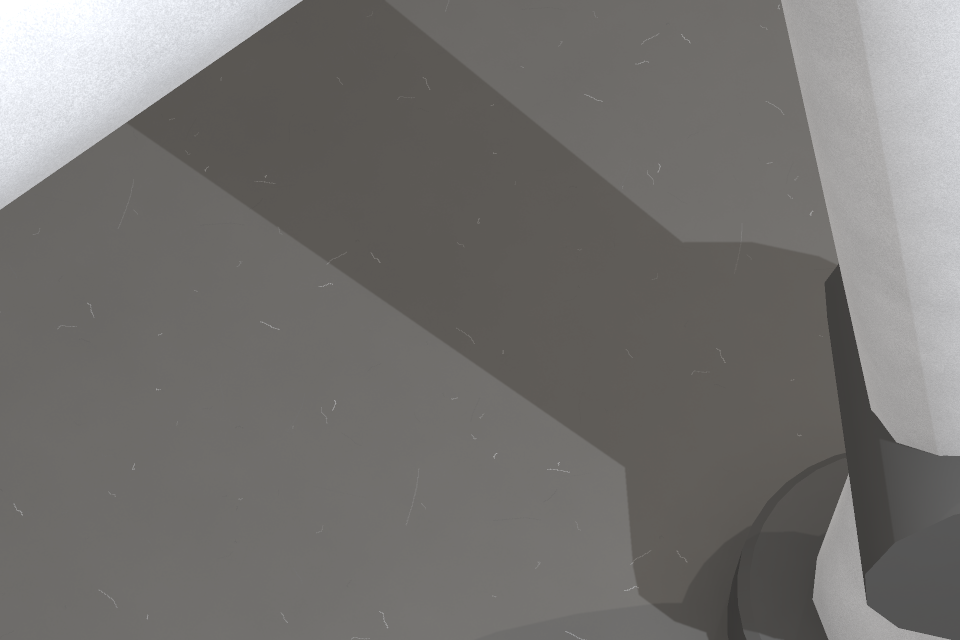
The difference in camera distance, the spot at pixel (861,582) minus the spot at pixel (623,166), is -19.8 cm.
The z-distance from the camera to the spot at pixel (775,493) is 92.7 cm.
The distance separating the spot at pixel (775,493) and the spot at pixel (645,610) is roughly 6.7 cm.
